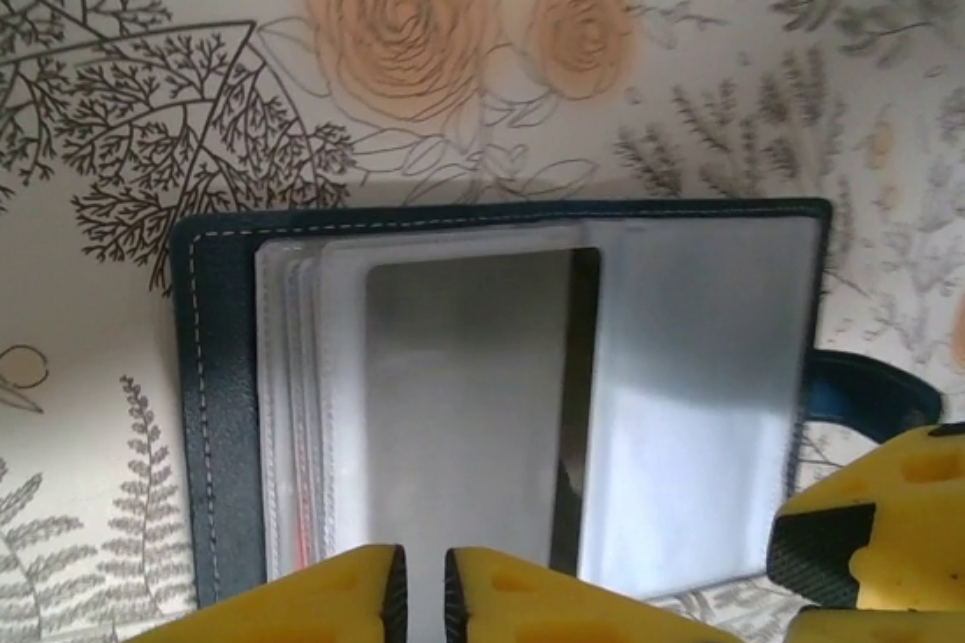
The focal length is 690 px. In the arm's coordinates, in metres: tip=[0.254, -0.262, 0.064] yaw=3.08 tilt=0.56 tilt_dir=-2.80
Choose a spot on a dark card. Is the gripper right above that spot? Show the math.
Dark card: pixel (461, 396)
Spot straight below the gripper: (313, 462)
Gap right in the image ≈ 0.031 m
Gap up in the image ≈ 0.009 m
Image right, in the arm's axes = (cos(yaw), sin(yaw)) = (cos(3.08), sin(3.08)) = (-0.998, 0.062)
Image up, in the arm's axes = (-sin(yaw), cos(yaw)) = (-0.062, -0.998)
Move = gap right × image right + gap up × image up = 0.031 × (-0.998, 0.062) + 0.009 × (-0.062, -0.998) = (-0.031, -0.007) m
New position = tip + move = (0.254, -0.262) + (-0.031, -0.007) = (0.223, -0.269) m
Distance to move = √((-0.031)² + (-0.007)²) = 0.032 m
Lined up (within 0.02 m)? 0.032 ≥ 0.02, so no
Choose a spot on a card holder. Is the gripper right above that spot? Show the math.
Card holder: pixel (723, 378)
Spot straight below the gripper: (313, 462)
Gap right in the image ≈ 0.105 m
Gap up in the image ≈ 0.000 m
Image right, in the arm's axes = (cos(yaw), sin(yaw)) = (cos(3.08), sin(3.08)) = (-0.998, 0.062)
Image up, in the arm's axes = (-sin(yaw), cos(yaw)) = (-0.062, -0.998)
Move = gap right × image right + gap up × image up = 0.105 × (-0.998, 0.062) + 0.000 × (-0.062, -0.998) = (-0.105, 0.007) m
New position = tip + move = (0.254, -0.262) + (-0.105, 0.007) = (0.149, -0.255) m
Distance to move = √((-0.105)² + 0.007²) = 0.105 m
Lined up (within 0.02 m)? 0.105 ≥ 0.02, so no
